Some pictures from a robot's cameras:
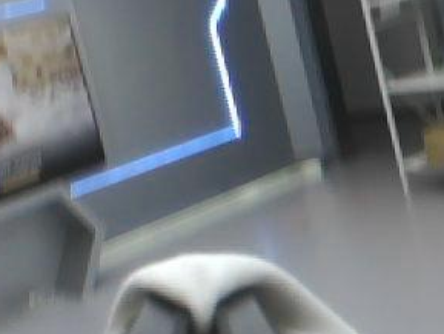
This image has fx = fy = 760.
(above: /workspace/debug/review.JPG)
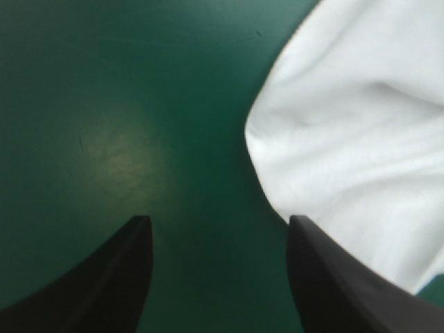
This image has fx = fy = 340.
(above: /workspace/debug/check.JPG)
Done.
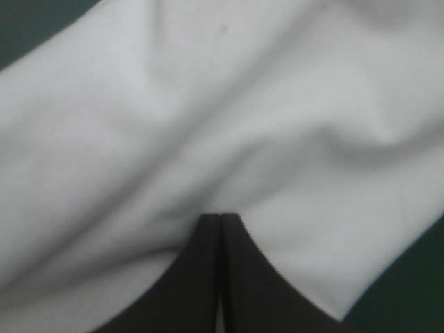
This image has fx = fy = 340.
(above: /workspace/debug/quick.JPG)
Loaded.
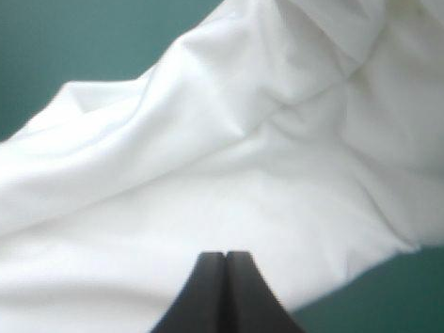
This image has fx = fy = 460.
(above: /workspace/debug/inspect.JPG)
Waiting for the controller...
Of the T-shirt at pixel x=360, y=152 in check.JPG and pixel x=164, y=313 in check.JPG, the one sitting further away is pixel x=164, y=313 in check.JPG.
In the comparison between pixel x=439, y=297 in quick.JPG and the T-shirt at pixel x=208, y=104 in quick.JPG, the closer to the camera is the T-shirt at pixel x=208, y=104 in quick.JPG.
